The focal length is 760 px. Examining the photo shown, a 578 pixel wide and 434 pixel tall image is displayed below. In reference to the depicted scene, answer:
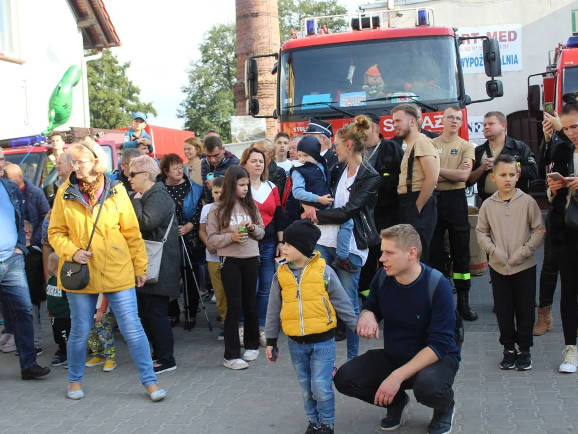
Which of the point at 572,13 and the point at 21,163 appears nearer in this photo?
the point at 21,163

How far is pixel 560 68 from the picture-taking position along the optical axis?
1211cm

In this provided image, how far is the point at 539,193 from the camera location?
15.9 meters

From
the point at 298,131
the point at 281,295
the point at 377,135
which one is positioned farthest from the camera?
the point at 298,131

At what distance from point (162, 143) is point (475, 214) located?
11.5 m

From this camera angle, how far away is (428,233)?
23.3ft

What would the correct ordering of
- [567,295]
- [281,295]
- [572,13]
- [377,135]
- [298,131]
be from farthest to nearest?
[572,13], [298,131], [377,135], [567,295], [281,295]

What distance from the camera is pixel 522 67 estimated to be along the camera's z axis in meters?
20.9

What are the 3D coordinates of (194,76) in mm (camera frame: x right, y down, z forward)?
(-7189, -10679, 57669)

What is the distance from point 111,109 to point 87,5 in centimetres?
2907

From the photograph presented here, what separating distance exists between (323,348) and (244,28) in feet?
56.3

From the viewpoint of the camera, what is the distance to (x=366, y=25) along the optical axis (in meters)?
10.7

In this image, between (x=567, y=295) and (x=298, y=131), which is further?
(x=298, y=131)

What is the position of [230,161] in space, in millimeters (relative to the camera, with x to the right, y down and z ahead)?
(-634, -595, 8168)

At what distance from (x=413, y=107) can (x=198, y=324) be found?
11.2 ft

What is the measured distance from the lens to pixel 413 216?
23.0 ft

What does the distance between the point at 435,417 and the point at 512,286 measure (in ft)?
5.90

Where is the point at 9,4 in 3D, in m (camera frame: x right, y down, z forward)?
(-7.19, -5.45, 19.39)

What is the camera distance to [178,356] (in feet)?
23.5

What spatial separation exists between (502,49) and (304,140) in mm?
15975

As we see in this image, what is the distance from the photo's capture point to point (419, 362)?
4588 mm

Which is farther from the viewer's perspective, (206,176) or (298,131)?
(298,131)

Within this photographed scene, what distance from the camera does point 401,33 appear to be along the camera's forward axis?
10144 millimetres
